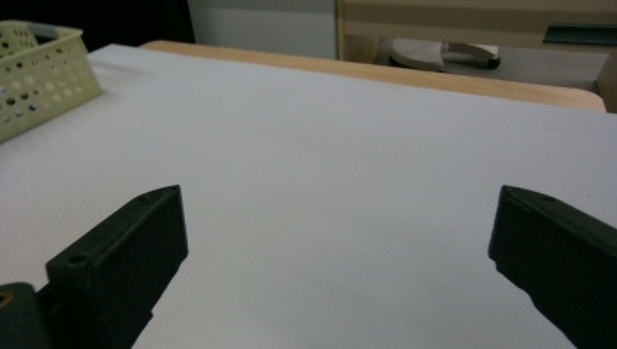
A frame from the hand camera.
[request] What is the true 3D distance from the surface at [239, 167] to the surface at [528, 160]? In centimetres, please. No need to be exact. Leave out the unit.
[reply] 25
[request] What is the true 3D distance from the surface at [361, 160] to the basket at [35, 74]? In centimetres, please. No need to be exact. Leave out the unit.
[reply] 40
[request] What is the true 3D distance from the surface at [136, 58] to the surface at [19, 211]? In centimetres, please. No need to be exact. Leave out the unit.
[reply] 37
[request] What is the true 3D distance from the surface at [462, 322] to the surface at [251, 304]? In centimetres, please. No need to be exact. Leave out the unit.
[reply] 12
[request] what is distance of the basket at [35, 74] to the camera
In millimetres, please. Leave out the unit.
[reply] 374
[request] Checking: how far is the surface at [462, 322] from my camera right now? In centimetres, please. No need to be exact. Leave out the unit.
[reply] 17
